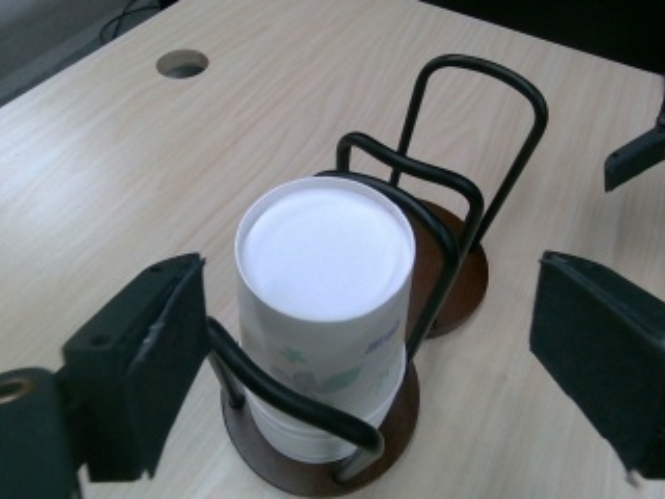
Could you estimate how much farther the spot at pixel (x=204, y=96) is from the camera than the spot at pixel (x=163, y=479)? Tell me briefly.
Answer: 17.4 centimetres behind.
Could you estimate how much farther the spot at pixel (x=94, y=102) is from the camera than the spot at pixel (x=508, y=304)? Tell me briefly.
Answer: 9.3 centimetres behind.
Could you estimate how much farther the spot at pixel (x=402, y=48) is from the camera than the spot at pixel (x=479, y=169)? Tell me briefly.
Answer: 9.6 centimetres behind.
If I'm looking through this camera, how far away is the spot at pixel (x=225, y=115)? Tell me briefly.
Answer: About 38.5 centimetres.
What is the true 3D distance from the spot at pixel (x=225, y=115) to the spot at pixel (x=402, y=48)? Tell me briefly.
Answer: My estimate is 20.1 centimetres.
